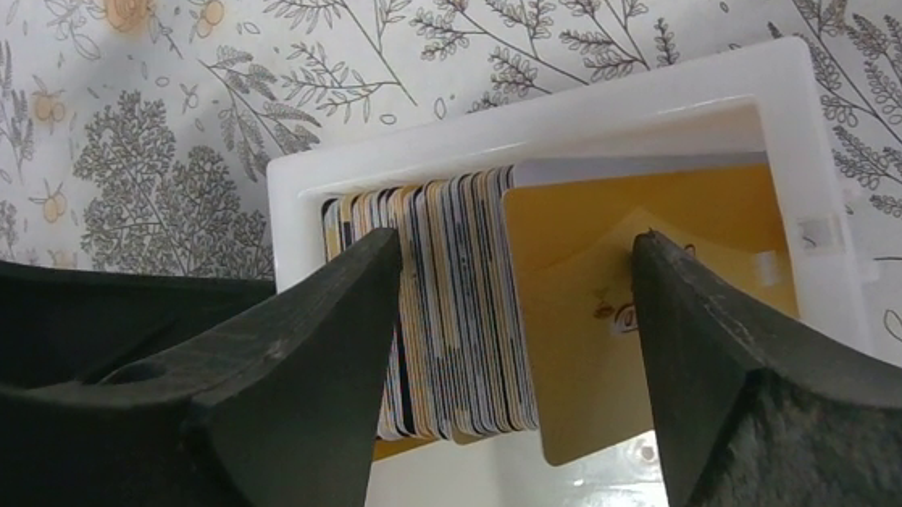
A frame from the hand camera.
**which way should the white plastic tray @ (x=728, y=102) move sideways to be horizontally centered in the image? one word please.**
left

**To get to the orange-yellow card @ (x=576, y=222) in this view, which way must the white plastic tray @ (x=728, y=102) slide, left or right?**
left

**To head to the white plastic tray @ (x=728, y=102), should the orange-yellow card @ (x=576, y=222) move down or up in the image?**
up

